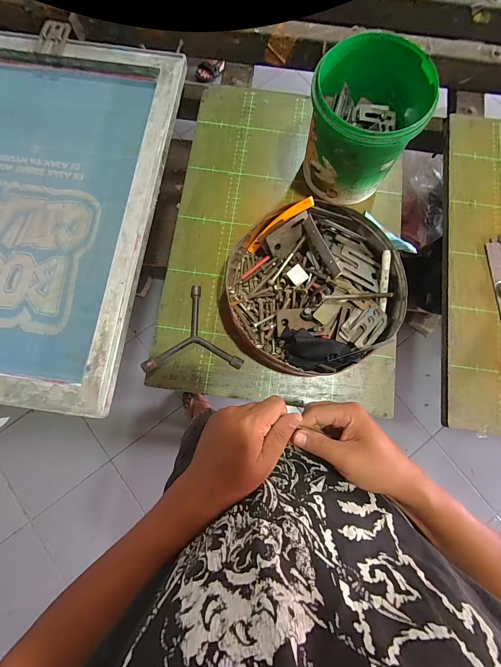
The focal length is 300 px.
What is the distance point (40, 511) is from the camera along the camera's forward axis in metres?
1.234

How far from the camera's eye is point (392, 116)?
465 mm

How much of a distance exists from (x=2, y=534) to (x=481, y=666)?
1.667 m

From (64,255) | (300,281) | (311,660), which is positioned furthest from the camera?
(64,255)

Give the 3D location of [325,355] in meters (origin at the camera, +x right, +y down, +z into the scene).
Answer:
(0.108, 0.032, 0.425)

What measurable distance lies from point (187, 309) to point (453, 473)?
140.7cm

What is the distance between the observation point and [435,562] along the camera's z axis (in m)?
0.241

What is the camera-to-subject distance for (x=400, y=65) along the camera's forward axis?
43.0 centimetres

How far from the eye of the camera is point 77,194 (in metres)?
0.529

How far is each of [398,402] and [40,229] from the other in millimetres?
1448

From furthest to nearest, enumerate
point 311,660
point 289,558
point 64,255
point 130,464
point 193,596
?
point 130,464 > point 64,255 > point 289,558 > point 193,596 > point 311,660

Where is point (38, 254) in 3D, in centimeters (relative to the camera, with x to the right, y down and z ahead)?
(-36.1, -13.6, 50.5)

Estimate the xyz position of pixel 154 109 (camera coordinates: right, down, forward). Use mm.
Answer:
(-174, -405, 535)

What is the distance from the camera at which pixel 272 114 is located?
1.870ft

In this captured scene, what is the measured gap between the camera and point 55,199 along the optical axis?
1.724 ft

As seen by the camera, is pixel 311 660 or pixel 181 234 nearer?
pixel 311 660

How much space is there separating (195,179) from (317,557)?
573 millimetres

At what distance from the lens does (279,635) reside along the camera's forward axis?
0.169 meters

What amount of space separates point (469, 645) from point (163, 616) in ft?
0.620

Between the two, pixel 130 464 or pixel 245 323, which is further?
pixel 130 464

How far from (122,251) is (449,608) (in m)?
0.548

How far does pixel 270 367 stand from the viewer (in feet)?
1.577

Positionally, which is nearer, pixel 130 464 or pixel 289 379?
pixel 289 379
